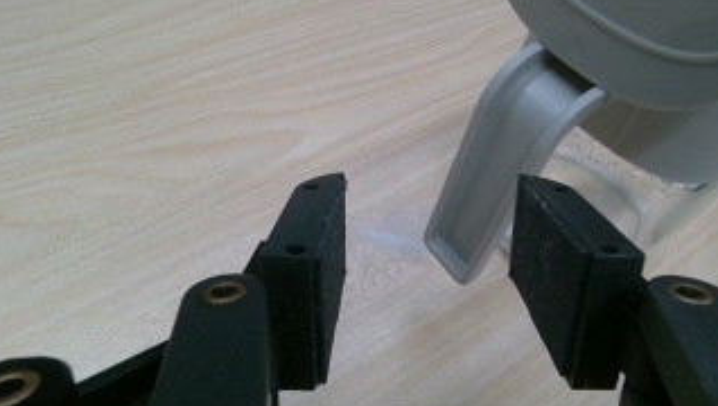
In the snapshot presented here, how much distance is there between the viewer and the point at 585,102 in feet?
0.35

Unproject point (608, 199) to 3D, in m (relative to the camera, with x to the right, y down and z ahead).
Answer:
(0.113, -0.002, 0.212)

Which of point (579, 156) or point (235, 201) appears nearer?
point (235, 201)

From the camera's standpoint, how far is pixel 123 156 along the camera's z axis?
20.6 cm

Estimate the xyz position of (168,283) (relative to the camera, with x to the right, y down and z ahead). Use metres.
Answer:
(-0.064, 0.027, 0.171)

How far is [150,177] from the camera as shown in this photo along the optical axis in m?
0.20

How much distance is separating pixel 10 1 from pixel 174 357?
0.928ft

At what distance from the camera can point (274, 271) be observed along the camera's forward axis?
0.261 feet

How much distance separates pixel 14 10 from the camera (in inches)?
10.32

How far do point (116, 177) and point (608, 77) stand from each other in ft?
0.58

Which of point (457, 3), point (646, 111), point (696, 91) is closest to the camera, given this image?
point (696, 91)

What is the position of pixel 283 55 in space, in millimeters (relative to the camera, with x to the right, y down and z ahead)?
(-39, -76, 260)

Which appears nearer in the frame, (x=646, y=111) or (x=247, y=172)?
(x=646, y=111)

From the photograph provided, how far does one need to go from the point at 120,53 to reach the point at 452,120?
0.16 metres

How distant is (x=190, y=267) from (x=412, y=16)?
0.667ft

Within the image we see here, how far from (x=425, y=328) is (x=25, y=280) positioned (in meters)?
0.13

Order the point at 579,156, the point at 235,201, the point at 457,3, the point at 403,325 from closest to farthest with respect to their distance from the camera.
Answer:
1. the point at 403,325
2. the point at 235,201
3. the point at 579,156
4. the point at 457,3

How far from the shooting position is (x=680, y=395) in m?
0.06

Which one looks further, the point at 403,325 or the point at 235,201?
the point at 235,201

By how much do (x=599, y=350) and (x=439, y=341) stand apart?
8.8 centimetres

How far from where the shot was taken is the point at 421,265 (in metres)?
0.18

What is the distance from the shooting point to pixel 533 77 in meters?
0.12

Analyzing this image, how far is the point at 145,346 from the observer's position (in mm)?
157
